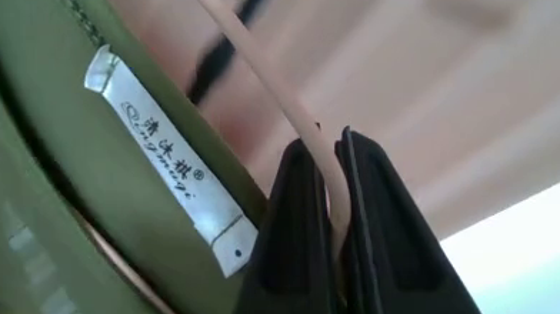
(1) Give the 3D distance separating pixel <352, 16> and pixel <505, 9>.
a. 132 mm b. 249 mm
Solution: b
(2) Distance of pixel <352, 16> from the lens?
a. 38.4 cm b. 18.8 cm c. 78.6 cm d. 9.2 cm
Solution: c
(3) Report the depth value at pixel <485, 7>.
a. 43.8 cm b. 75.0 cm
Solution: b
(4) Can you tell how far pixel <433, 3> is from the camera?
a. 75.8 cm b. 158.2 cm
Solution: a
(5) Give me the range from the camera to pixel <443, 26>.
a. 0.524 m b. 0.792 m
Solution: b
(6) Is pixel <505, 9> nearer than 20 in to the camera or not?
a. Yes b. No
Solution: b
